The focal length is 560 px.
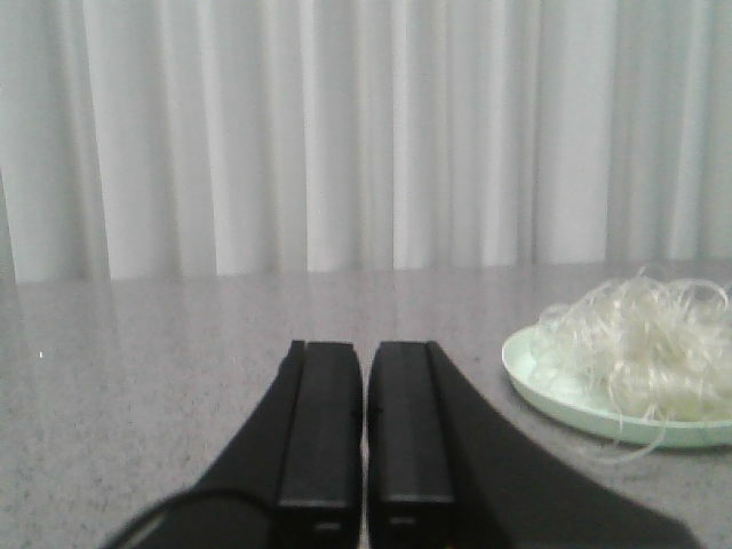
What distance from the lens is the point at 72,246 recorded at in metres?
0.830

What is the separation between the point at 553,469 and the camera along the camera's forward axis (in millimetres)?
72

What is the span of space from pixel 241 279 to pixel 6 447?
1.444ft

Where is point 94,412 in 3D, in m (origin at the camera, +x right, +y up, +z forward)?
(-0.197, -0.118, 0.408)

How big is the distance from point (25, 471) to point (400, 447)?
1.121 feet

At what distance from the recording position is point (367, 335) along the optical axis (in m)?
0.545

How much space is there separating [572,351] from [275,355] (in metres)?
0.252

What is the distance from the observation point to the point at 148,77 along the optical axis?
77.4 centimetres

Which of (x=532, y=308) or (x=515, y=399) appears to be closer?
(x=515, y=399)

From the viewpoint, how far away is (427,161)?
79.7cm

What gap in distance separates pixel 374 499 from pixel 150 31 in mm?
818

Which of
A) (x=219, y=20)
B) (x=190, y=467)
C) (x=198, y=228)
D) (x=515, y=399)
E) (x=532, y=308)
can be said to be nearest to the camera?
(x=190, y=467)

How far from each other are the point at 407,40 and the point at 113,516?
64.2 centimetres

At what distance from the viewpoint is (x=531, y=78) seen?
78.0 centimetres

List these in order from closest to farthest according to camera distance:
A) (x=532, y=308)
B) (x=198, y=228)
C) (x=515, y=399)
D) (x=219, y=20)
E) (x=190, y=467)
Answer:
(x=190, y=467) < (x=515, y=399) < (x=532, y=308) < (x=219, y=20) < (x=198, y=228)

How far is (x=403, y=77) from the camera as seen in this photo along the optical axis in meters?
0.760

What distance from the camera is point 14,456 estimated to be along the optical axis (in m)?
0.351

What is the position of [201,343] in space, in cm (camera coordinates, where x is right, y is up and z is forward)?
(-15.8, -9.1, 53.9)

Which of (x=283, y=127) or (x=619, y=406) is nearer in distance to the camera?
(x=619, y=406)

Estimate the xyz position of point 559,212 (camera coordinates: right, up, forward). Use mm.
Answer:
(279, 54, 815)

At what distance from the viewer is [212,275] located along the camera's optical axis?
0.826 metres

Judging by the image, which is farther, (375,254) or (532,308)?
(375,254)

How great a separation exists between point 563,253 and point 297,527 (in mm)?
809
